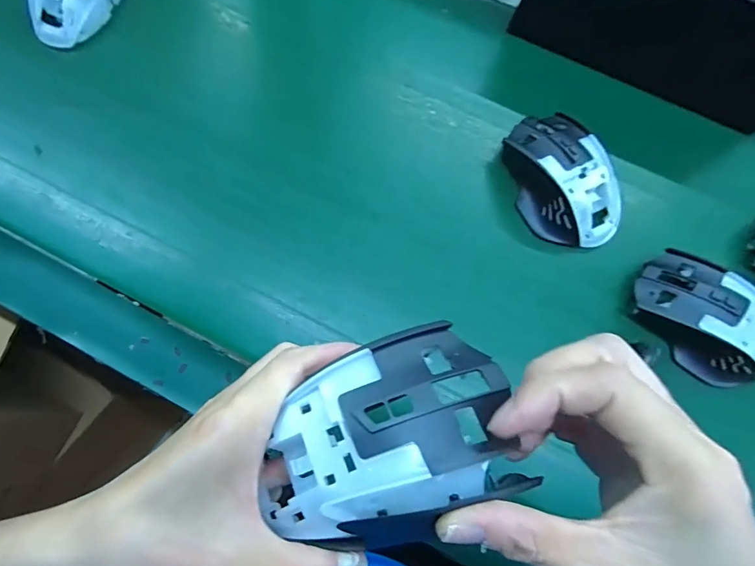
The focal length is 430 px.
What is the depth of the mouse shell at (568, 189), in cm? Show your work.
Opposite edges: (560, 112), (560, 246)
Real span ~ 10.7 cm
Span in pixels = 246 - 112 = 134 px
Distance from the camera = focal length * real span / span in pixels = 430 * 10.7 / 134 = 34.3 cm
